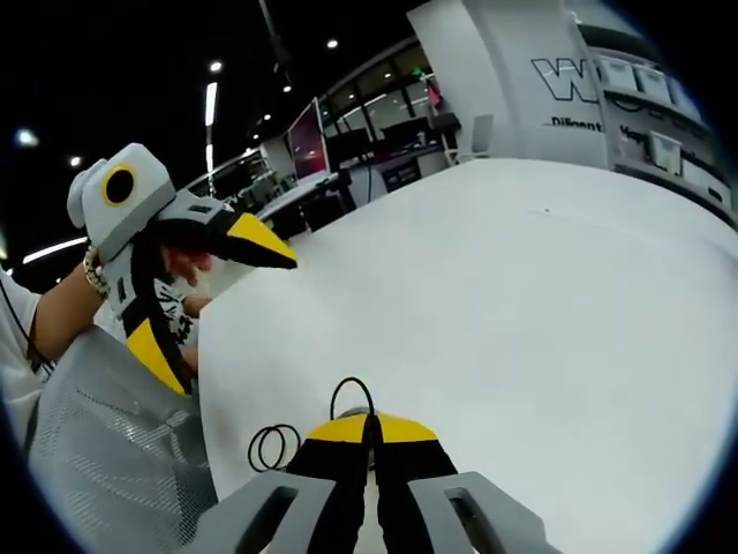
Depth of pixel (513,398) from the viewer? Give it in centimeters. Depth: 13.7 centimeters.
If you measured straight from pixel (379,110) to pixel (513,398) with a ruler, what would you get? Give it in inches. Close to 142.7 inches.
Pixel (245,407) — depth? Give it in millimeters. Maybe 202 millimeters.
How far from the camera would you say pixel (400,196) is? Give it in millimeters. Maybe 641 millimeters.
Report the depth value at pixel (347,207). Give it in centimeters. It's roughly 77.5 centimeters from the lens.
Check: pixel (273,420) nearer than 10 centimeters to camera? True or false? False
